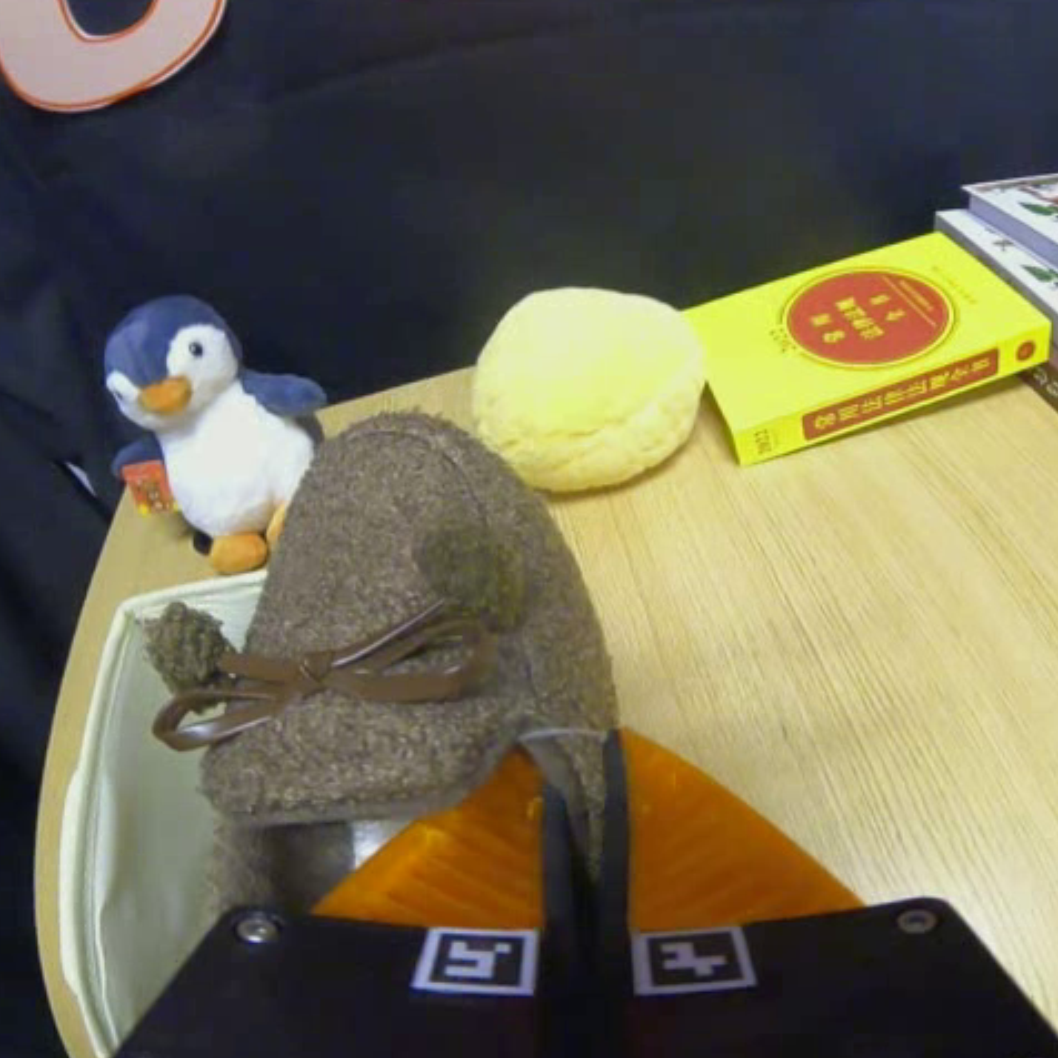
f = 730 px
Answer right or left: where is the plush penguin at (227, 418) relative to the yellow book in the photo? left
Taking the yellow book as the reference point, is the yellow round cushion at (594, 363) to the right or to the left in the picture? left
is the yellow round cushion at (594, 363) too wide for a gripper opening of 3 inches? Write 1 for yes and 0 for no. 1
